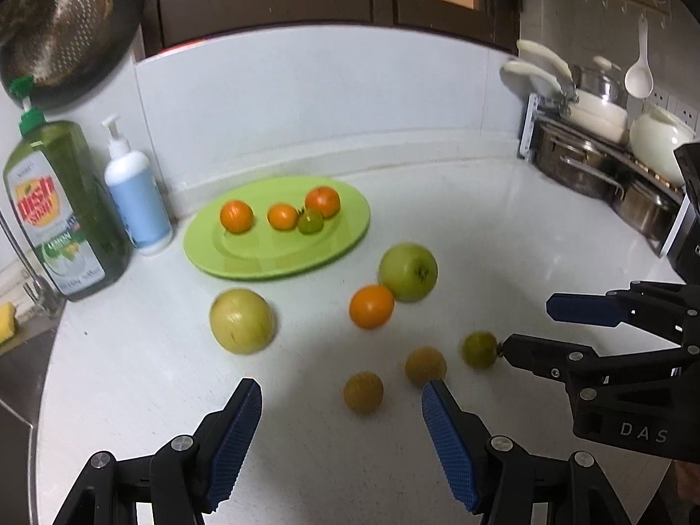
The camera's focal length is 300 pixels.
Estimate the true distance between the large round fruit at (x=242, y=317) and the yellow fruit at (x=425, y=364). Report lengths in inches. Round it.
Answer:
5 inches
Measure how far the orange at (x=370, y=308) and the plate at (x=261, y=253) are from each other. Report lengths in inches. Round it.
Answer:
6 inches
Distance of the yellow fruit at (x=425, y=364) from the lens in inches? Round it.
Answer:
8 inches
